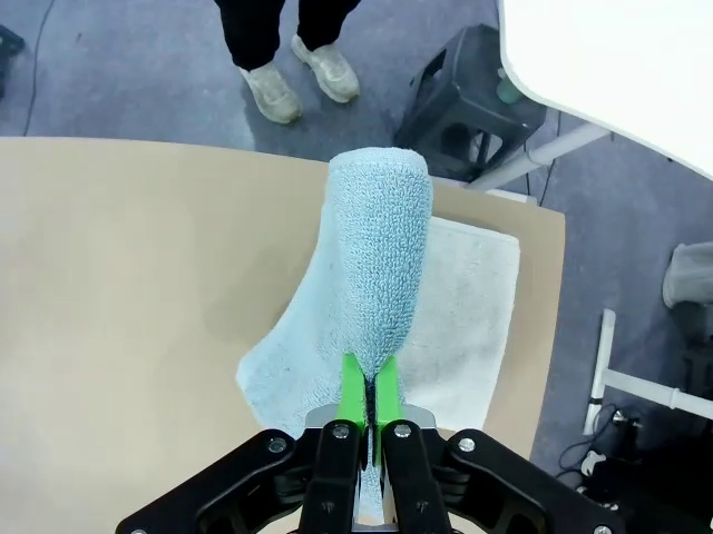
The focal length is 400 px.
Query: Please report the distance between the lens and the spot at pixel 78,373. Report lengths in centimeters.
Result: 31.4 centimeters
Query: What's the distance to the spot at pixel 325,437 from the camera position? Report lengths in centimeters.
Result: 10.0 centimeters
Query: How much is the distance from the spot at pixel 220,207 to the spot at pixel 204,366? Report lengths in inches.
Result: 5.5 inches
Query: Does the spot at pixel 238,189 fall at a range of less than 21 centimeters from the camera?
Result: No
